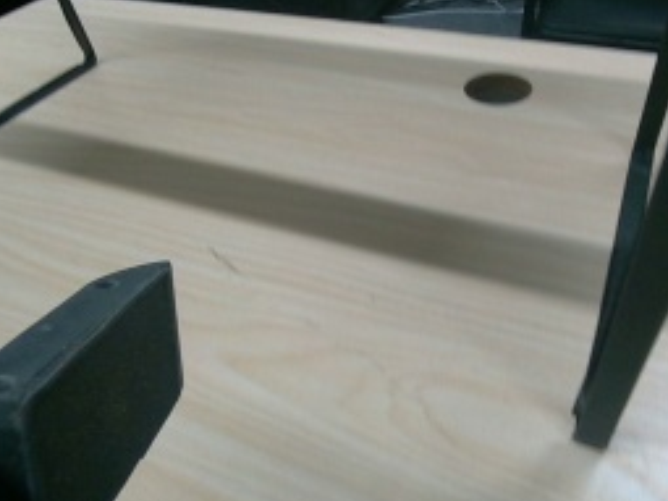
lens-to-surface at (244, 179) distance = 34.1 cm
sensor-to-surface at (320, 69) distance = 43.1 cm
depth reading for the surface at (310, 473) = 20.9 cm
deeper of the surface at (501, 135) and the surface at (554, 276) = The surface at (501, 135)
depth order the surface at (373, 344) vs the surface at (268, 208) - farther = The surface at (268, 208)
